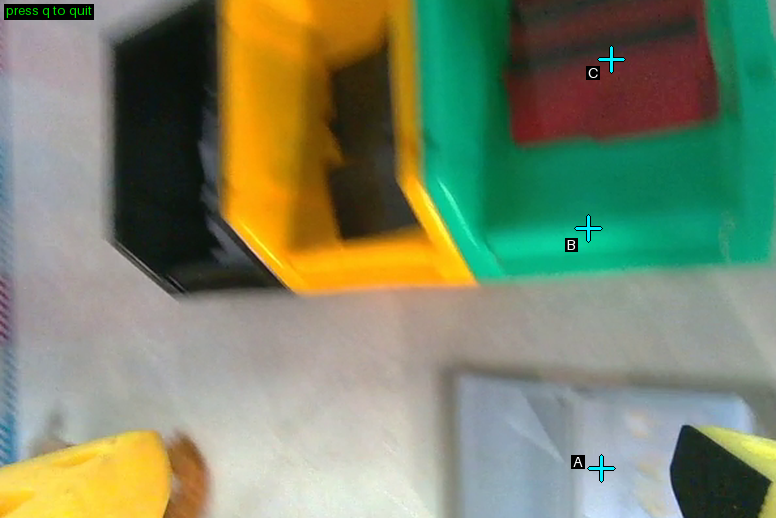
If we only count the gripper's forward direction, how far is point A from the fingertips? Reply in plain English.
I'd say 10.2 cm.
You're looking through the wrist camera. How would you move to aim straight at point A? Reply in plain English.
Roughly 8.5 cm right and 11.7 cm down.
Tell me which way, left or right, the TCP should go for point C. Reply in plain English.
Right, I think.
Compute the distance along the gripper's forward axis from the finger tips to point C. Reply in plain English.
Estimated 19.0 cm.
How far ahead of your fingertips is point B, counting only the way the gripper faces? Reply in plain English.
Looks like 12.8 cm.
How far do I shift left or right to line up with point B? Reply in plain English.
Roughly 7.1 cm right for point B.
